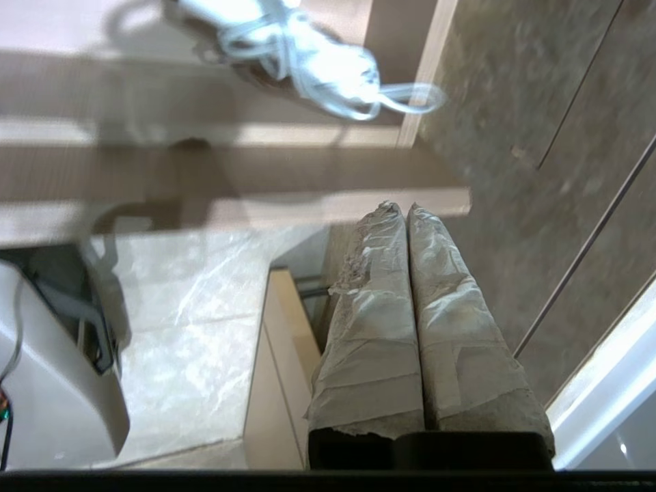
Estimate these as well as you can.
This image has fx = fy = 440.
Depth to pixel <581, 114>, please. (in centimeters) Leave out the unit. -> 35.6
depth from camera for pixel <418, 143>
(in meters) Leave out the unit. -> 0.432
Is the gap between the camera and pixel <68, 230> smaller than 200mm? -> no
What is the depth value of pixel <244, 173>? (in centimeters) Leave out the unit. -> 36.0
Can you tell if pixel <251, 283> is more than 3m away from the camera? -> no
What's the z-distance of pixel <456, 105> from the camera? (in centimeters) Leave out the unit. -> 51.3
